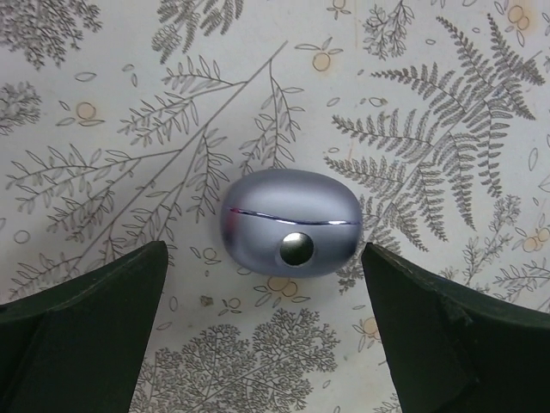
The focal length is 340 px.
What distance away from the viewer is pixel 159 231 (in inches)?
6.18

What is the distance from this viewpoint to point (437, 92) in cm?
16.9

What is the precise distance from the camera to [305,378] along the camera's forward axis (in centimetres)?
18.3

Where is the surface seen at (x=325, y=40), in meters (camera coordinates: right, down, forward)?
(0.026, -0.079, 0.156)

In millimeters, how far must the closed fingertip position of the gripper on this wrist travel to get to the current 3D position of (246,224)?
17

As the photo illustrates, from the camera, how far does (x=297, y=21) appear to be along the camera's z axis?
152 mm

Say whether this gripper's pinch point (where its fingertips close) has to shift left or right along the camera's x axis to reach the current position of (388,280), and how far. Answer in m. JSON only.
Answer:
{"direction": "right", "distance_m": 0.045}

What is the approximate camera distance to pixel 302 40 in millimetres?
154

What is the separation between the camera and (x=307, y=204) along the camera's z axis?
0.464 feet

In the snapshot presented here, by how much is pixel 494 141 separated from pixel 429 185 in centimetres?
4.4

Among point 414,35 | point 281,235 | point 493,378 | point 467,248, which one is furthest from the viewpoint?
point 467,248

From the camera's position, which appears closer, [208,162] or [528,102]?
[208,162]

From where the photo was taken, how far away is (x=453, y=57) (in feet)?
0.549

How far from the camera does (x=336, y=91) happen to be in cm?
16.0

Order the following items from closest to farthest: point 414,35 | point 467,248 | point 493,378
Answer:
point 493,378, point 414,35, point 467,248

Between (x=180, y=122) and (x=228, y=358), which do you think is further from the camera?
(x=228, y=358)

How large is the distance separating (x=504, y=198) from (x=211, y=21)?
17.8 centimetres

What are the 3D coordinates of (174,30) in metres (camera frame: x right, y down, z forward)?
(-0.041, -0.077, 0.144)

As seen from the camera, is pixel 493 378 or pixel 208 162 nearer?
pixel 493 378

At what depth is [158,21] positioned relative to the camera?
0.468ft

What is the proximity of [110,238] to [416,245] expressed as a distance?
0.508 ft

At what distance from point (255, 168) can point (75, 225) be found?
0.086 meters

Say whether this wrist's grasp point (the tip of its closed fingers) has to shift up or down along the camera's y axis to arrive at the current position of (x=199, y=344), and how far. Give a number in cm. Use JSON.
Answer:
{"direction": "down", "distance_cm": 5.0}

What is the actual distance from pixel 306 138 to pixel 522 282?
0.158 m

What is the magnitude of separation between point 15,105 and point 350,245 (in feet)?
0.506

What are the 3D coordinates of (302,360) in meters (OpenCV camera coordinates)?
(0.018, 0.081, 0.181)

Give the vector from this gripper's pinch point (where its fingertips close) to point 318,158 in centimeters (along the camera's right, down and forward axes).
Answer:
(2.6, -4.3, 1.5)
